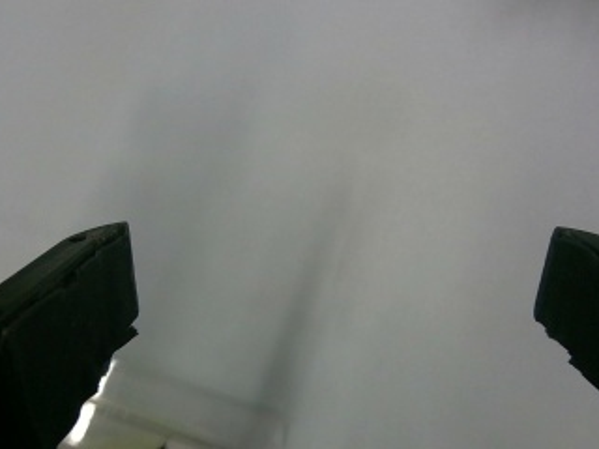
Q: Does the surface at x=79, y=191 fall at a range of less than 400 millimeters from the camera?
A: Yes
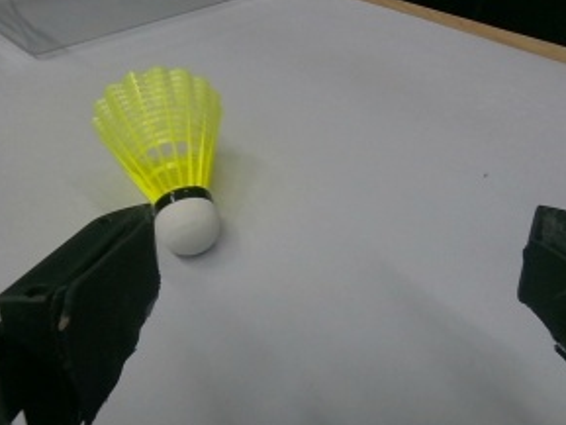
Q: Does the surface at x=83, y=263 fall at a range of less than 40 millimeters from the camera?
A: No
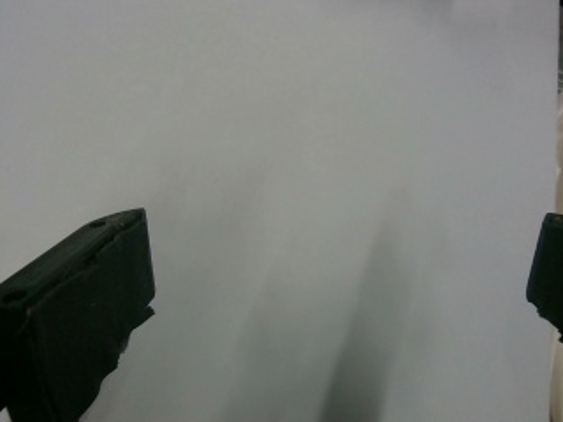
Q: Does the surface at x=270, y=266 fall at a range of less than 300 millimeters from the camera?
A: Yes
